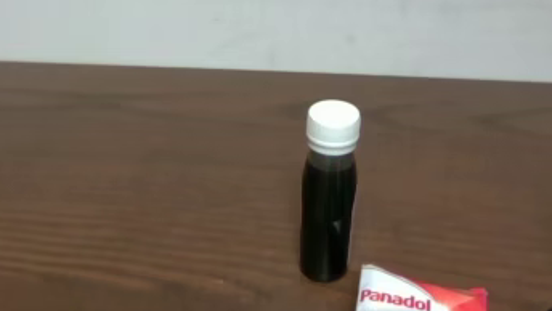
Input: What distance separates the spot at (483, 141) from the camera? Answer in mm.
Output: 482 millimetres
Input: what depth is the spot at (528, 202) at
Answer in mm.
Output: 404 millimetres
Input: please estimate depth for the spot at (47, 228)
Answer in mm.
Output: 379 millimetres
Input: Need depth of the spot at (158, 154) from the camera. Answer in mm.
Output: 464 millimetres
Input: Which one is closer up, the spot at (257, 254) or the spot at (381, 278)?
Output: The spot at (381, 278)
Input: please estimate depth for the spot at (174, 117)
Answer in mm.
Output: 523 millimetres
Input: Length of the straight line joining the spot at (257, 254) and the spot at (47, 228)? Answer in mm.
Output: 156 millimetres
